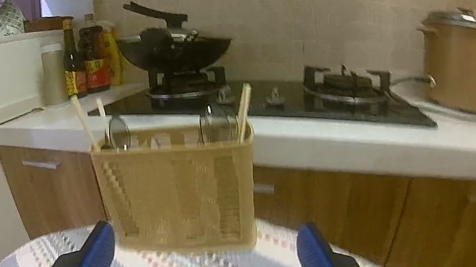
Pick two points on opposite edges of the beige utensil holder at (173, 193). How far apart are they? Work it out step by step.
Real size ≈ 15.9 cm
Opposite edges: (171, 127), (174, 251)
Apparent size = √((174 - 171)² + (251 - 127)²) = 124 px
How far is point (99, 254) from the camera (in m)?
0.096
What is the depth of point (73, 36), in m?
0.907
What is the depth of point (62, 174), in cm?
62.8
